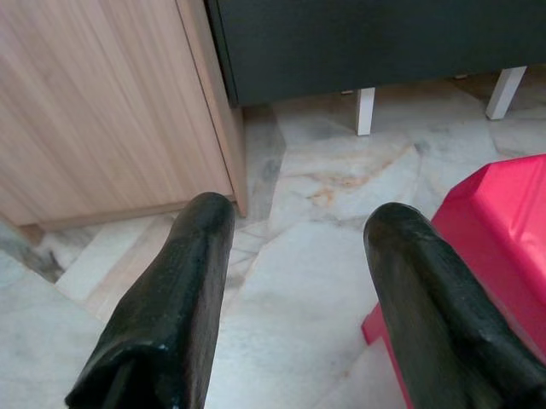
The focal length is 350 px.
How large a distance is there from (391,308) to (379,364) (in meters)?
0.621

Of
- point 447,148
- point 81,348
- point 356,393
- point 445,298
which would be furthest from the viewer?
point 447,148

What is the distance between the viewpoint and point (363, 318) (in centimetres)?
68.6

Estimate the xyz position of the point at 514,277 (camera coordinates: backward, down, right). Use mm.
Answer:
(-259, 56, 182)

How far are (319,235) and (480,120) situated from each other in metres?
0.649

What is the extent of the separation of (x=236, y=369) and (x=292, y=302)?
0.171 m

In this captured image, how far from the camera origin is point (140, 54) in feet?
1.824

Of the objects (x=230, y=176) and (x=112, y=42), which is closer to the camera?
(x=112, y=42)

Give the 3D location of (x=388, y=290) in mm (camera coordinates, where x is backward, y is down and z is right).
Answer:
(-87, 22, 29)

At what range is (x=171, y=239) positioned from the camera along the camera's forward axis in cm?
7.8

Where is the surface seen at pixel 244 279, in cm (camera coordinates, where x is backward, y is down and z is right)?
(-77.6, 16.8, -6.8)

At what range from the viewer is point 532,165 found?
31.6cm

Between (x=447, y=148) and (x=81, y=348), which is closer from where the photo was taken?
(x=81, y=348)

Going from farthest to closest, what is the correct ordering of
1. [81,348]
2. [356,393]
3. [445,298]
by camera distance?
[81,348] > [356,393] > [445,298]

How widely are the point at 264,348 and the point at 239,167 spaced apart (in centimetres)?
41.4

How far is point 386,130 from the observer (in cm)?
106.0

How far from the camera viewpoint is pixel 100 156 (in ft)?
2.308

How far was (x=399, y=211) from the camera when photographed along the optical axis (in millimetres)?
98

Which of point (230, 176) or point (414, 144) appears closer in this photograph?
point (230, 176)

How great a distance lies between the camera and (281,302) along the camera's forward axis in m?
0.729

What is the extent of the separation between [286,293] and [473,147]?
2.241 feet

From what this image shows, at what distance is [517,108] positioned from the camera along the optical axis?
3.462ft

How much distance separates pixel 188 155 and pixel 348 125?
0.580m
